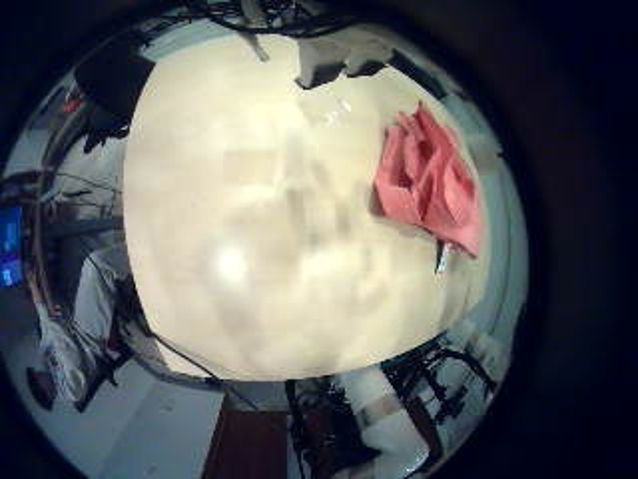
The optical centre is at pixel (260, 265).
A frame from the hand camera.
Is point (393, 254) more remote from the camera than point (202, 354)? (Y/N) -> N.
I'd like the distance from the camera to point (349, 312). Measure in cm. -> 19.8cm.
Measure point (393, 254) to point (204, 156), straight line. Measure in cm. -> 29.7cm.
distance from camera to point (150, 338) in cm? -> 114.7cm.
